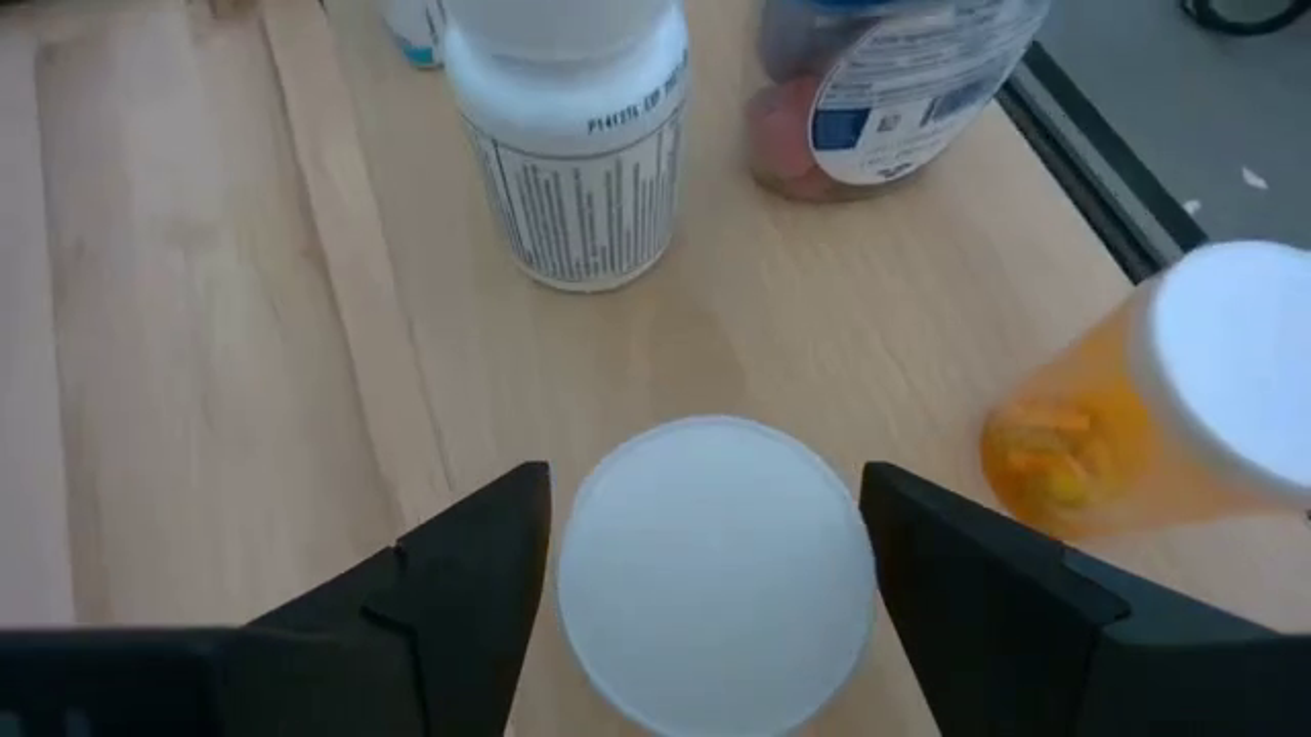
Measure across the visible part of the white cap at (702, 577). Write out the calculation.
Physical size ≈ 4.4 cm
Edge pixels: (558, 577), (873, 577)
Size in the image = 873 − 558 = 315 px
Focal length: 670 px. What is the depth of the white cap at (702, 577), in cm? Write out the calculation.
Depth = focal length × physical size ÷ size in the image = 670 × 4.4 ÷ 315 = 9.4 cm
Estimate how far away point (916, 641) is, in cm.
8.9
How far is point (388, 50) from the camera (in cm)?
22.0
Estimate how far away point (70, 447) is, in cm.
31.8
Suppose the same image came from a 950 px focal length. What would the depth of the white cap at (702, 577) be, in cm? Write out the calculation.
Depth = focal length × physical size ÷ size in the image = 950 × 4.4 ÷ 315 = 13.3 cm
